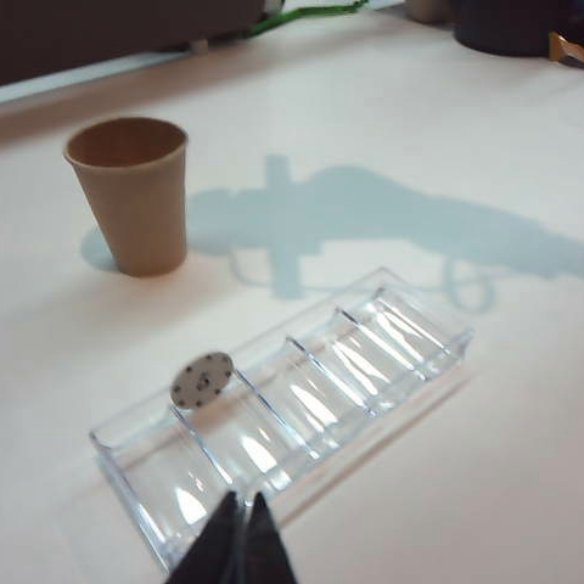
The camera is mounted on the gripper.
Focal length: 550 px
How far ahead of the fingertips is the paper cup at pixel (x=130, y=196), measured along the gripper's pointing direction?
About 25.8 cm
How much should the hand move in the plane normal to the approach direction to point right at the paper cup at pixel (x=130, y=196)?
9.4 cm to the left / 3.2 cm down
